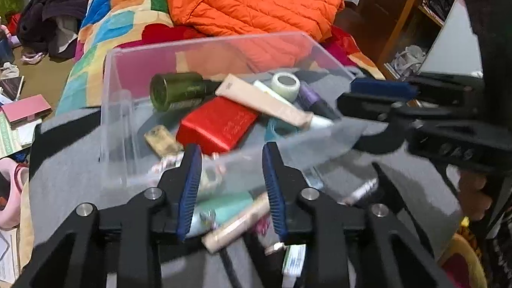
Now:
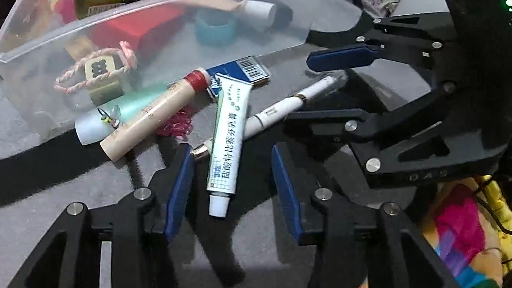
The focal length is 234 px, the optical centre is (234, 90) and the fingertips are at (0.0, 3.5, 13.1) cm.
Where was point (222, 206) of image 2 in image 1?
[291, 283]
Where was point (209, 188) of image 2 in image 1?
[284, 272]
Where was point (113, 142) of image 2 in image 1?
[212, 240]
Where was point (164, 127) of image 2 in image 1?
[250, 229]
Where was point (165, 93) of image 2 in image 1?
[253, 205]
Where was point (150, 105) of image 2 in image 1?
[240, 213]
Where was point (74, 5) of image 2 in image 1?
[150, 92]
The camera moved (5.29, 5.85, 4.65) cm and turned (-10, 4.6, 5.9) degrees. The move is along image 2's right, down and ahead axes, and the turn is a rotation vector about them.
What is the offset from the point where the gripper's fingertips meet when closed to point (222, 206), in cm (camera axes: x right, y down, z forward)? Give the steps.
Same point in image 1: (291, 283)
Lens distortion: too large to triangulate
Depth by eye ~ 11.2 cm
Right of the camera ~ -0.6 cm
Down from the camera ~ 6.1 cm
From the fingertips = (right, down, depth) - fingertips = (-0.6, 6.1, 11.2) - (0.0, 3.5, 13.1) = (-0.6, 2.6, -1.9) cm
Between the fingers? no
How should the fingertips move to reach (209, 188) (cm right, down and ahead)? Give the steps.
Same point in image 1: (284, 272)
Lens distortion: too large to triangulate
Depth by eye ~ 11.4 cm
Right of the camera ~ -1.3 cm
Down from the camera ~ 5.1 cm
From the fingertips = (right, down, depth) - fingertips = (-1.3, 5.1, 11.4) - (0.0, 3.5, 13.1) = (-1.3, 1.6, -1.7) cm
Between the fingers? maybe
